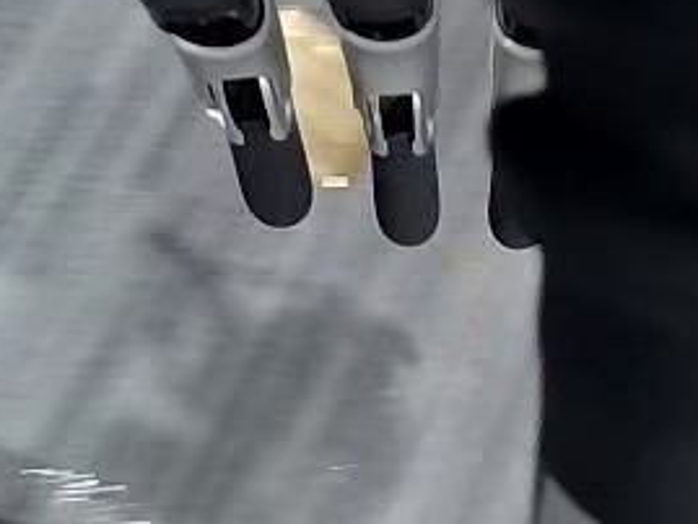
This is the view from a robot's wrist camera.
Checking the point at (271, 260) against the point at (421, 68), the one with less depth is the point at (421, 68).
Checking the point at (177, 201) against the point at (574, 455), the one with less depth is the point at (574, 455).
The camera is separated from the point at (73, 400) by 25in.
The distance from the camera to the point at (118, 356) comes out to 25in.
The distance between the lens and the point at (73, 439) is 24in.
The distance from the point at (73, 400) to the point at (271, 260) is 7in.
